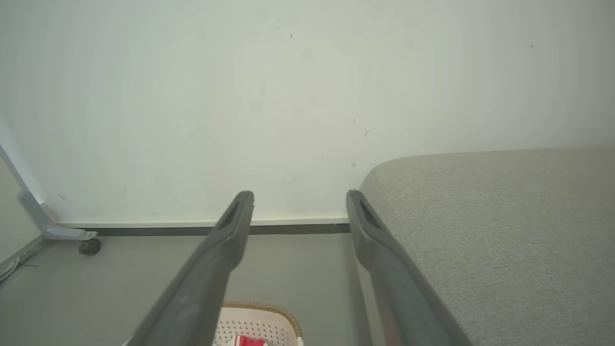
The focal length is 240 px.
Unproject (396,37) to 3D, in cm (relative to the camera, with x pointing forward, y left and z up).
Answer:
(51.5, -19.9, 35.0)

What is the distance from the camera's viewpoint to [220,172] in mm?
708

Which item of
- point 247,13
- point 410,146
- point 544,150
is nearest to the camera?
point 544,150

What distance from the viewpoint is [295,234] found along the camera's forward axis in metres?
0.81

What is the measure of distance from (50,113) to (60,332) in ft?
2.01

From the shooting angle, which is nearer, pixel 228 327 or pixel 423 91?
pixel 228 327

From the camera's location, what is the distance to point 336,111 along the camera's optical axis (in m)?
0.60

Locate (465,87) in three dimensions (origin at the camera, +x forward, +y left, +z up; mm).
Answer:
(556, -383, 257)

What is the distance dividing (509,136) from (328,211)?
21.13 inches

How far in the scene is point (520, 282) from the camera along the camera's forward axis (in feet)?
0.73

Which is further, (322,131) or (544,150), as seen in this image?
(322,131)

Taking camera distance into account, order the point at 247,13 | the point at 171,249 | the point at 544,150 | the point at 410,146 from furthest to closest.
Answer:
the point at 171,249 > the point at 410,146 > the point at 247,13 > the point at 544,150

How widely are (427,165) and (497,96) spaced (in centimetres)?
31.8

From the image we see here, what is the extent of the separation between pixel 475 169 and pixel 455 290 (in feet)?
0.85

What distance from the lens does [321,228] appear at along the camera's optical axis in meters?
0.79

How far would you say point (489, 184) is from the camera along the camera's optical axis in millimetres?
360

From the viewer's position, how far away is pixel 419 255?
29.6 centimetres

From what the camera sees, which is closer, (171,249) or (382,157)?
(382,157)

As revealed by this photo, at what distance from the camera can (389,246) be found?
79mm

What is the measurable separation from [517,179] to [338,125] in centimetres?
39.5

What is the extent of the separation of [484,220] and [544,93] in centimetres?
51.5

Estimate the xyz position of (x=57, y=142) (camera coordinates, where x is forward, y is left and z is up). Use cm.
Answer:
(68.4, 77.7, 15.7)

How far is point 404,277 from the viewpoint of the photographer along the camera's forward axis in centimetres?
6.7
